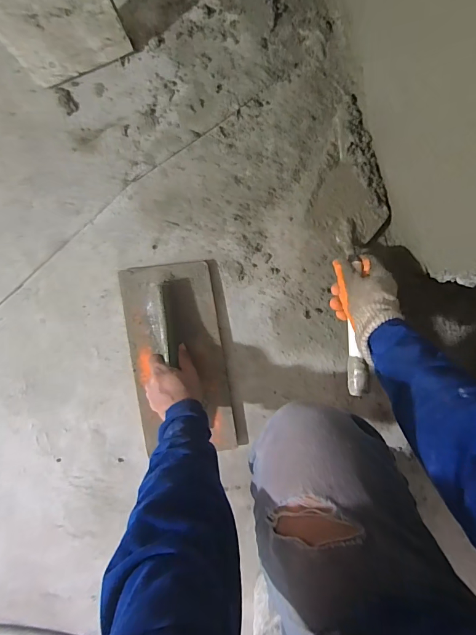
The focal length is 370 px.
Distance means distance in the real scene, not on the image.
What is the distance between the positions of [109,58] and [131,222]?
0.240 m

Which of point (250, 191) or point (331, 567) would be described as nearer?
point (331, 567)

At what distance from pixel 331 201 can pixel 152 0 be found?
40.1 centimetres

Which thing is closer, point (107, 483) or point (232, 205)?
point (232, 205)

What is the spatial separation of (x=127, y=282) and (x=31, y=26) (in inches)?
14.08

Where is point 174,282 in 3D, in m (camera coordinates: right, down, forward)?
(-0.102, -0.056, 0.597)

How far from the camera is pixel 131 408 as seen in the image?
65.8 centimetres

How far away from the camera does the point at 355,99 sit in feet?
1.837

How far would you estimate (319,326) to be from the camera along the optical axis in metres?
0.637

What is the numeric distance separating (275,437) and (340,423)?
0.066 m

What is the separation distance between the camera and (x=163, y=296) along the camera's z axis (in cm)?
58.9

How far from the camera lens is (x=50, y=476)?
690 millimetres

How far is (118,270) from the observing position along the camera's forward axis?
61.9cm

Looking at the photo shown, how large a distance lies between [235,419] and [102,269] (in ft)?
1.128

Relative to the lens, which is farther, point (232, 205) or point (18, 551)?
point (18, 551)

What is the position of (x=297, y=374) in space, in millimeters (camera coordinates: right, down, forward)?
(104, 100, 651)

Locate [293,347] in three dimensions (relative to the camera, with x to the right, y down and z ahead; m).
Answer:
(0.095, 0.053, 0.642)

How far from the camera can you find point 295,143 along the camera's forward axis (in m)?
0.587

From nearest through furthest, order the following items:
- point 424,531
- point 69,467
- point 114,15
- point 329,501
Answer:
point 329,501 → point 424,531 → point 114,15 → point 69,467

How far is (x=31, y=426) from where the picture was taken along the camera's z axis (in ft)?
2.215

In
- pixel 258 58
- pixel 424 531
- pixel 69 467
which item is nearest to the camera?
pixel 424 531

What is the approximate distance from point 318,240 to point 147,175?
0.297m

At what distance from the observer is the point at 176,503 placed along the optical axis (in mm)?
384
